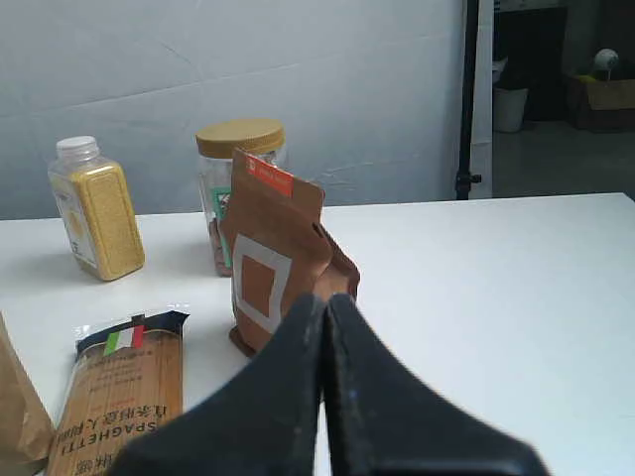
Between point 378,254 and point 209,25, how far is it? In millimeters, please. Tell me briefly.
Measured in 3D, the distance from point 209,25 to point 378,254 is 552 mm.
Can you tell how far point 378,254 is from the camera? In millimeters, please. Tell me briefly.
In camera coordinates, point 378,254 has a depth of 606 mm.
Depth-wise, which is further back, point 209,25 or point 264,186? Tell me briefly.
Out of point 209,25 and point 264,186, the one further from the camera is point 209,25.
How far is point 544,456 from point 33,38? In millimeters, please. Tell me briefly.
The real-world distance between point 544,456 and point 33,38 is approximately 985 mm.
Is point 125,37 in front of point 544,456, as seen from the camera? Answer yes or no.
no
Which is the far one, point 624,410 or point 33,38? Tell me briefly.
Ranking point 624,410 and point 33,38 by depth, the farther comes out as point 33,38.
